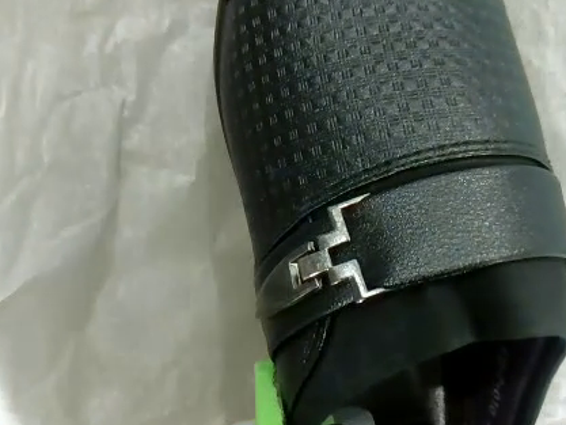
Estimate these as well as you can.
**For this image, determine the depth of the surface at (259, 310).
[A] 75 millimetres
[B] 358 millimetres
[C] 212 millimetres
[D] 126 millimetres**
D

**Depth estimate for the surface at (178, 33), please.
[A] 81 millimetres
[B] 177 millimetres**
B

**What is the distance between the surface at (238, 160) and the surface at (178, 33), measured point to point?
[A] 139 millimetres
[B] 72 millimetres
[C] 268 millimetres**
B

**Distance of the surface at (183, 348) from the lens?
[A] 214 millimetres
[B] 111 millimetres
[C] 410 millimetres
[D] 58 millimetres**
A

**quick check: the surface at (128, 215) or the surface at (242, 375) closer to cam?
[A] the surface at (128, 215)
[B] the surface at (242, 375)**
A

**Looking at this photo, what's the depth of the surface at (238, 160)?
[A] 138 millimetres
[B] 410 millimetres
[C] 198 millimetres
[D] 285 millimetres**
A

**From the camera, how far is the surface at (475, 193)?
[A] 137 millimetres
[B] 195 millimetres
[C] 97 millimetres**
C

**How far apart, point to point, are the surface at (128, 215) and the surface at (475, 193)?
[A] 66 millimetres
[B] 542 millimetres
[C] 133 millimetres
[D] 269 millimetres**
C

